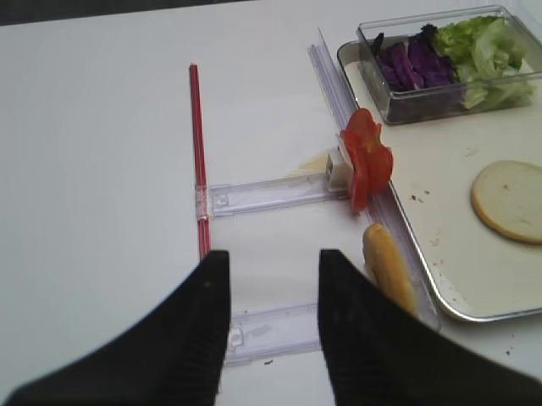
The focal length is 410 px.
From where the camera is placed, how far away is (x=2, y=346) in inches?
13.52

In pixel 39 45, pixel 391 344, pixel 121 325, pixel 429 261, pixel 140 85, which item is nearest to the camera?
pixel 391 344

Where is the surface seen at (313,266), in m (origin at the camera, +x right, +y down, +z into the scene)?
(0.038, 0.075, 0.375)

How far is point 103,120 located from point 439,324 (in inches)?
16.54

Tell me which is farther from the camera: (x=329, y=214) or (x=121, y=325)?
(x=329, y=214)

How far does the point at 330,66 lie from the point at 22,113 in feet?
1.282

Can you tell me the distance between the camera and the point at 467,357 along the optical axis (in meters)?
0.065

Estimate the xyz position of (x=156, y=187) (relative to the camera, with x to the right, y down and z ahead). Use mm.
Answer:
(-122, 4, 436)

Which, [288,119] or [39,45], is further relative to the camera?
[39,45]

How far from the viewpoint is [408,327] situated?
0.076 metres

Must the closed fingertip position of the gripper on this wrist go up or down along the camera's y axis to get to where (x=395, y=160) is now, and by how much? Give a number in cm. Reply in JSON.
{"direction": "up", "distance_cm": 5.3}

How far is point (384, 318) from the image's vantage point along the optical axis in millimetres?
79

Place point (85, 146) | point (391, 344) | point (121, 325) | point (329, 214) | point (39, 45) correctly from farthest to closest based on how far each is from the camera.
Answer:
point (39, 45)
point (85, 146)
point (329, 214)
point (121, 325)
point (391, 344)

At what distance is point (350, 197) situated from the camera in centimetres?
40.0

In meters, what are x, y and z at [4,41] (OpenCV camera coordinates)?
(-0.391, -0.208, 0.611)

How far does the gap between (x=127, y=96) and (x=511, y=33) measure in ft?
1.523

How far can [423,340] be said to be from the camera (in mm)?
71

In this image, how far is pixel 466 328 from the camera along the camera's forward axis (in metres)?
0.338

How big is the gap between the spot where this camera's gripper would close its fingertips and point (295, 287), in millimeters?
252

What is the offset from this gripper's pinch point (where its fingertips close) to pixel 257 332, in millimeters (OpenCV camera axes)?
(-13, 95, 221)

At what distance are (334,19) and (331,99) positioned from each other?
0.172 m

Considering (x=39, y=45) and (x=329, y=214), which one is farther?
(x=39, y=45)

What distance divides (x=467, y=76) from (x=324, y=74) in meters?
0.168

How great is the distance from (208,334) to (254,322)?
27.2cm

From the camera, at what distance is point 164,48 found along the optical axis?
1.921 ft

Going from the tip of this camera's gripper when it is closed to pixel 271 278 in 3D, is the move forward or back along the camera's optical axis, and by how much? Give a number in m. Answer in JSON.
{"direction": "forward", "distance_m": 0.249}

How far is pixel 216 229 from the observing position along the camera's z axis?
402 millimetres
